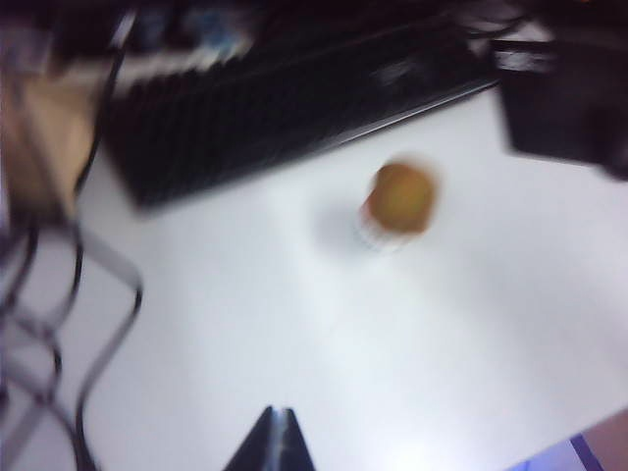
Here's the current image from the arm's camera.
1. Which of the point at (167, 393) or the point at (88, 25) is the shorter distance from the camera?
point at (167, 393)
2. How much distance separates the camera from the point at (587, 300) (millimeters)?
426
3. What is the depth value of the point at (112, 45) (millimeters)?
444
